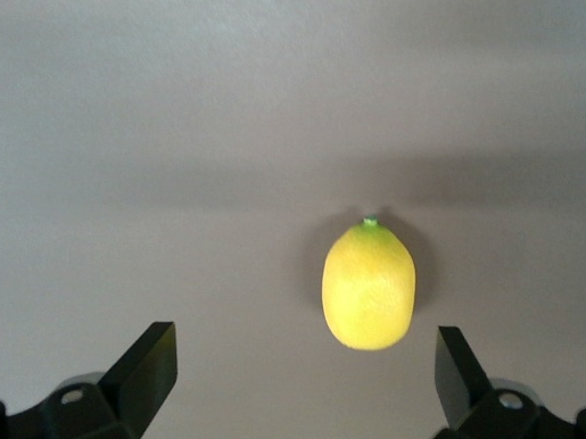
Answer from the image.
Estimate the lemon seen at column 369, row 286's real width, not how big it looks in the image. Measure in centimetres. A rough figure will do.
My estimate is 6 centimetres.

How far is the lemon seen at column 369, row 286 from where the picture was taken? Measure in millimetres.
Close to 274 millimetres.

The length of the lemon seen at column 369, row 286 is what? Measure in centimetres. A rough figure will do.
It's about 9 centimetres long.

